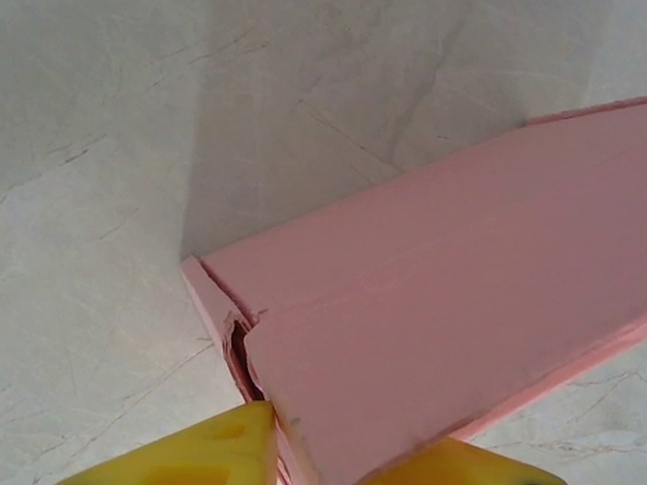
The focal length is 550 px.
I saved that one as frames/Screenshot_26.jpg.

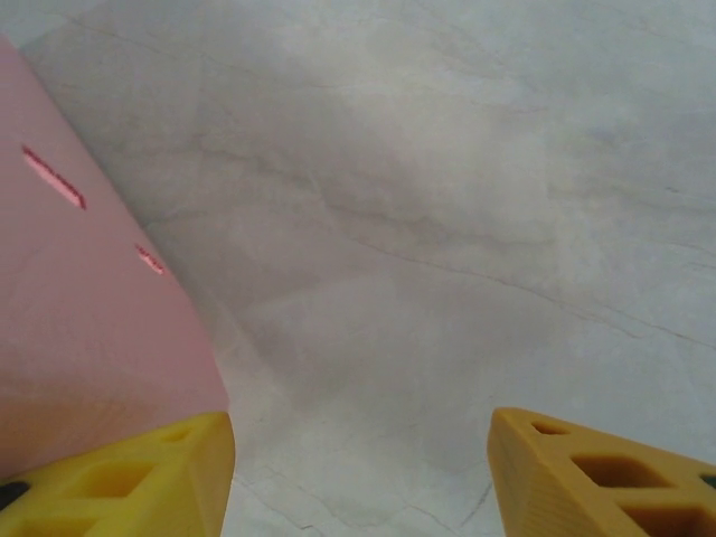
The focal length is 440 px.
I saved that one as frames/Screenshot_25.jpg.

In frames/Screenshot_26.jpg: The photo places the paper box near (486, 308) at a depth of 0.091 metres.
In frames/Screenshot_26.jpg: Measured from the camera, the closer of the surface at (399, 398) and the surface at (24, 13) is the surface at (399, 398).
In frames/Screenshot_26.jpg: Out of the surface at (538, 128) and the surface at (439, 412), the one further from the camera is the surface at (538, 128).
